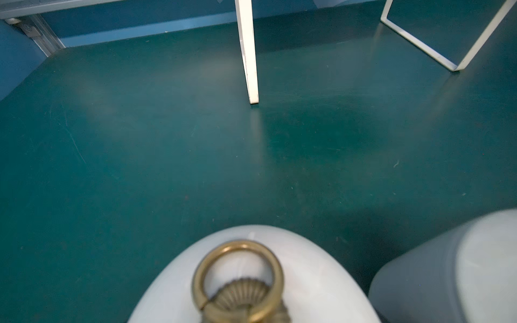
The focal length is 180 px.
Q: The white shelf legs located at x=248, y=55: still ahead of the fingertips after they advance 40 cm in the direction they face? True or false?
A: False
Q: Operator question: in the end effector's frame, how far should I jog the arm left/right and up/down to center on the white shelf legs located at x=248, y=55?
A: 0.7 cm to the left, 10.8 cm up
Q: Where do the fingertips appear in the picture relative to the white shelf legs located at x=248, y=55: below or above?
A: Below
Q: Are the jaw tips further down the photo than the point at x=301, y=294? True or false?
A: False
